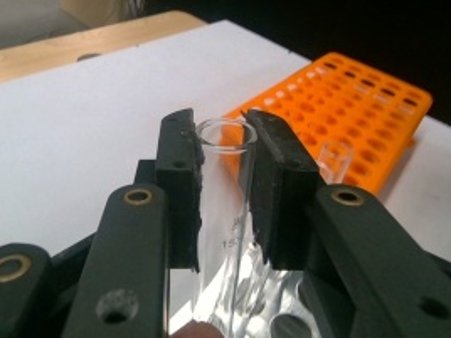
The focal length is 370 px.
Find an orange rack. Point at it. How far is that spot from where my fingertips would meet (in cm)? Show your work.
Where the fingertips would meet: pixel (215, 142), depth ≈ 11.2 cm
Orange rack: pixel (340, 101), depth ≈ 35.3 cm
Forward = object depth - fingertip depth = 35.3 - 11.2 = 24.1 cm
Right of the fingertips ≈ 14.2 cm
Down from the fingertips ≈ -3.6 cm
Total distance = √(forward² + right² + down²) = √(24.1² + 14.2² + (-3.6)²) = 28.2 cm
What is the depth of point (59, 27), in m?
2.024
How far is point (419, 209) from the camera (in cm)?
32.2
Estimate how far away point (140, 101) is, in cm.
38.2
